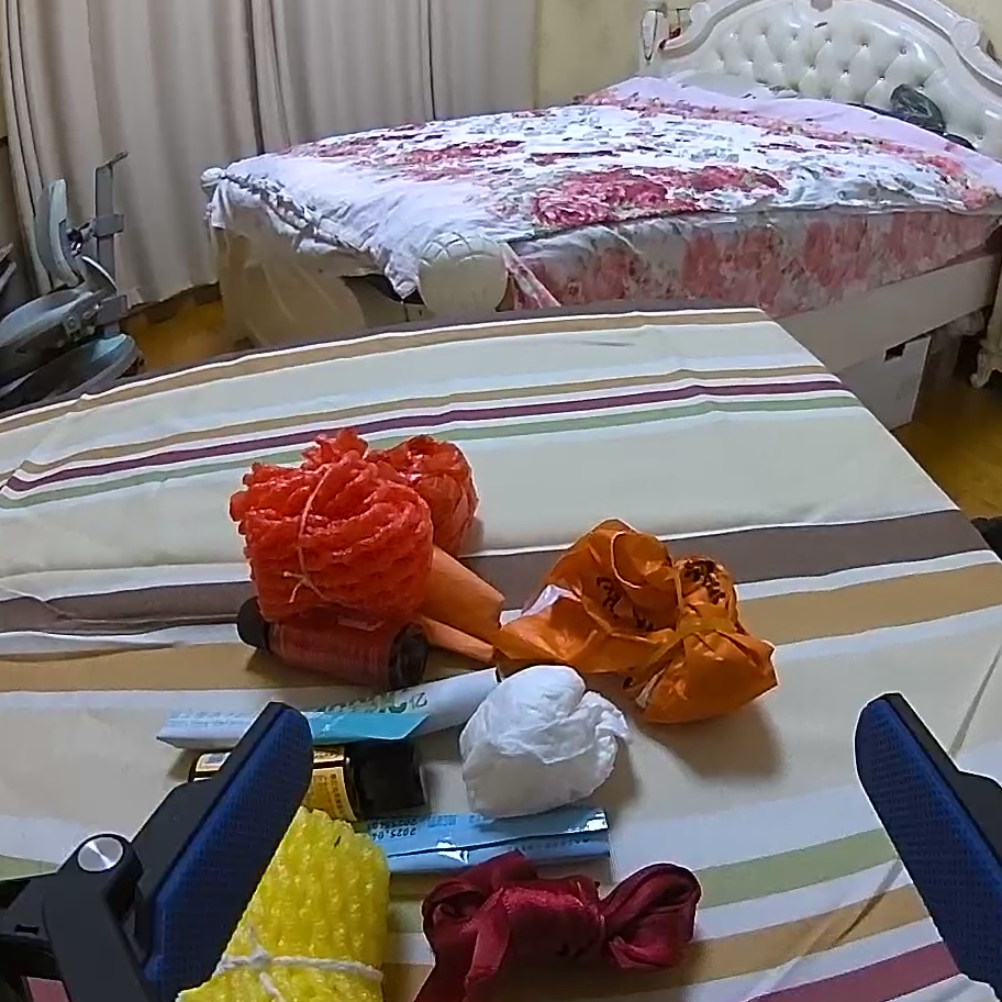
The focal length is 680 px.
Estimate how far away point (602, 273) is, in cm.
77.5
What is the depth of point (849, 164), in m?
1.191
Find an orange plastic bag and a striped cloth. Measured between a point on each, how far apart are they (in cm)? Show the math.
Orange plastic bag: at (630, 610), depth ≈ 21.2 cm
Striped cloth: at (25, 675), depth ≈ 21.2 cm
Gap across the image ≈ 25.8 cm
Depth gap = 21.2 - 21.2 = 0.0 cm
Total distance = √(gap across the image² + depth gap²) = √(25.8² + 0.0²) = 25.8 cm
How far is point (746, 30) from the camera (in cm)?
209.3
